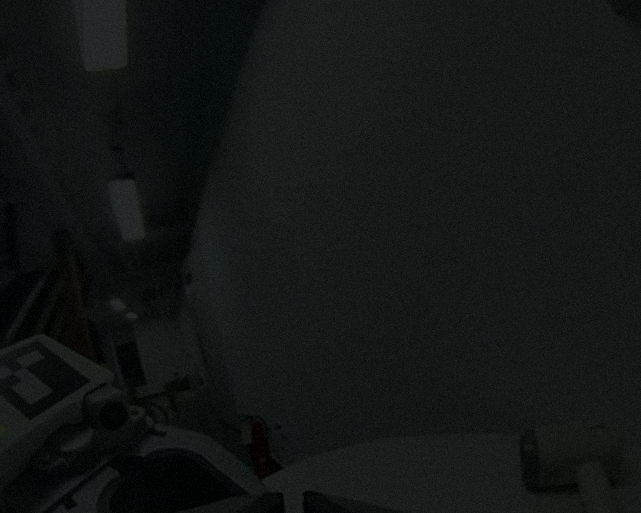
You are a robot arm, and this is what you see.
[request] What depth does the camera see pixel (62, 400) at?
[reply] roughly 0.13 metres
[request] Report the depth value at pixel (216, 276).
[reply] roughly 2.18 metres
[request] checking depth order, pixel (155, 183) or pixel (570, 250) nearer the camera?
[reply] pixel (570, 250)
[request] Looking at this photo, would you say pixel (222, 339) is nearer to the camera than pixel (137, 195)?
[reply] no
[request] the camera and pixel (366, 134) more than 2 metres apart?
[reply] no
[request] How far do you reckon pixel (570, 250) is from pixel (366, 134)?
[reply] roughly 0.48 metres
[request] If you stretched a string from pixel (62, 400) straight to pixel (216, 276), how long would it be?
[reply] roughly 2.15 metres
